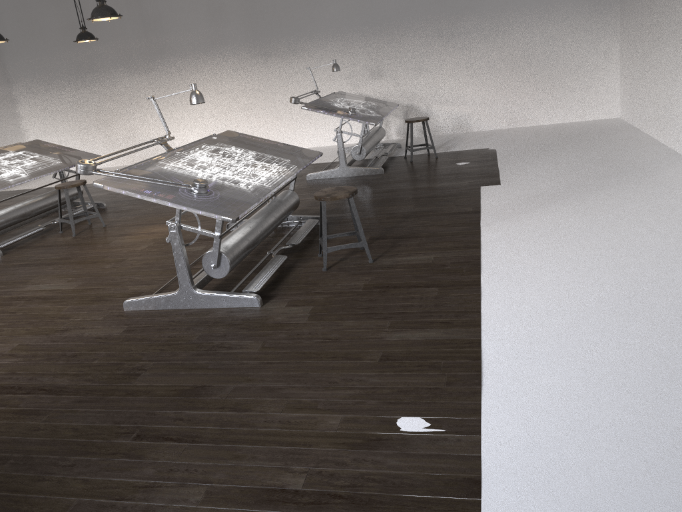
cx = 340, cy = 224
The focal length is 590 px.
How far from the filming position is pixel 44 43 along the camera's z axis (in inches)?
412

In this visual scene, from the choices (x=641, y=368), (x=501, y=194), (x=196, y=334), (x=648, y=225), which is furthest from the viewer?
(x=501, y=194)

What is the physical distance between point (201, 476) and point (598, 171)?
4987 mm

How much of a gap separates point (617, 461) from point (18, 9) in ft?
38.1

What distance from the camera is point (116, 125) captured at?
10.6 metres

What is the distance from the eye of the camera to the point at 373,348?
3.01 metres

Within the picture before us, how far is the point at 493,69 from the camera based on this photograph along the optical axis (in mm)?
8960

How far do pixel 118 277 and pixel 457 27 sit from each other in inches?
254

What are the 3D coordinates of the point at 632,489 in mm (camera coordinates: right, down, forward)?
(936, 847, 1895)

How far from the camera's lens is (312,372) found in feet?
9.37

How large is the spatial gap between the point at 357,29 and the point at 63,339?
7.02 meters

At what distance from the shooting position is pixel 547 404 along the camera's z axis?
238cm

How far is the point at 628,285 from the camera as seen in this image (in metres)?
3.32

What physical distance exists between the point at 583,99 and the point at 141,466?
8.33m

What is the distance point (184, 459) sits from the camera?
2.34 metres

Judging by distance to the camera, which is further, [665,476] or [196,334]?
[196,334]

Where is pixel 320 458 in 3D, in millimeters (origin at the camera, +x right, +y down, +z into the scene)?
(-80, 884, 2238)

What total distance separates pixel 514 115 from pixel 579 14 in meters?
1.66

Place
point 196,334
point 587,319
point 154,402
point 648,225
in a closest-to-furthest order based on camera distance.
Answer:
point 154,402 → point 587,319 → point 196,334 → point 648,225

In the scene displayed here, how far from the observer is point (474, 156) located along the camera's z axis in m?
7.40

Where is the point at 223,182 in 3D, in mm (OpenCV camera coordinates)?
(-793, -288, 3978)

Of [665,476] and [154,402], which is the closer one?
[665,476]

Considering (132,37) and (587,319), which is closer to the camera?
(587,319)
